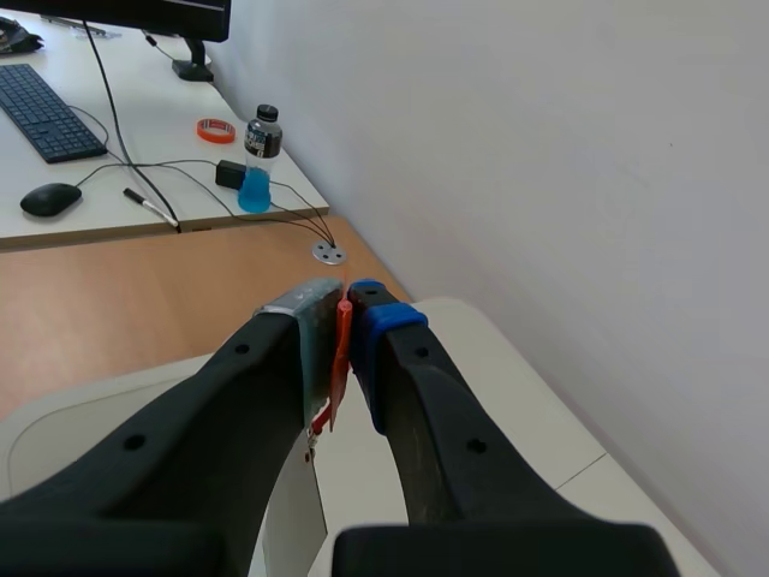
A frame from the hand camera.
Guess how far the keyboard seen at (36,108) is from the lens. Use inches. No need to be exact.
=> 40
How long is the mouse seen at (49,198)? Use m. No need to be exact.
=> 0.09
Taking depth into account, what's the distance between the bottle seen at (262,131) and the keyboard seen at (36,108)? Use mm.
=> 561
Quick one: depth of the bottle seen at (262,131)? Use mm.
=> 905
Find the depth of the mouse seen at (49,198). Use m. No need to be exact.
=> 0.83
